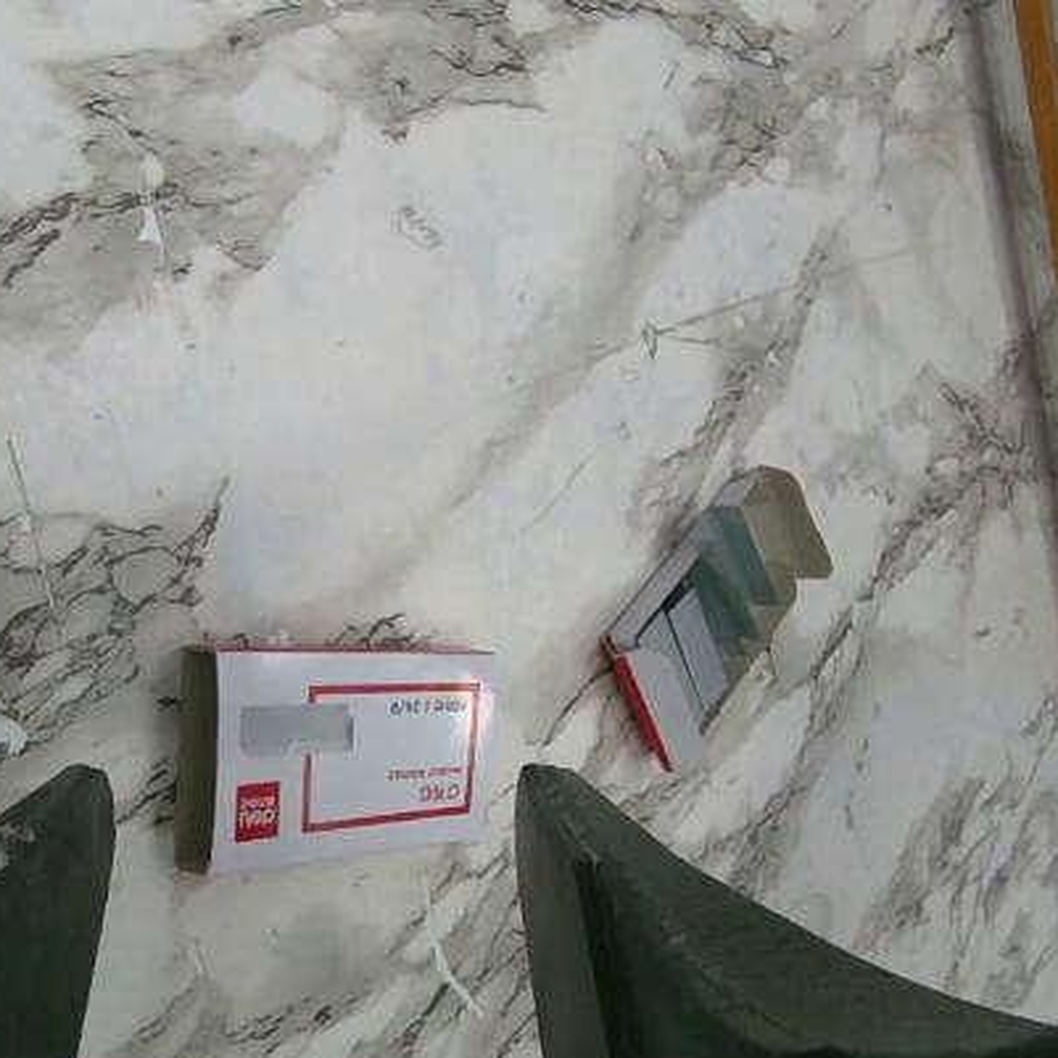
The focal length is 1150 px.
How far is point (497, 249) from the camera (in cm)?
24.4
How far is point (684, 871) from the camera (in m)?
0.105
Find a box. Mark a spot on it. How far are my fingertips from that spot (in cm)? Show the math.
Where the fingertips would meet: at (318, 791), depth ≈ 14.9 cm
Box: at (336, 737), depth ≈ 21.0 cm
Forward = object depth - fingertip depth = 21.0 - 14.9 = 6.1 cm
Right of the fingertips ≈ 0.0 cm
Down from the fingertips ≈ -0.2 cm
Total distance = √(forward² + right² + down²) = √(6.1² + 0.0² + (-0.2)²) = 6.1 cm
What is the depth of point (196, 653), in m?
0.200
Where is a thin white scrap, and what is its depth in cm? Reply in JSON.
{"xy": [452, 982], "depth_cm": 25.1}
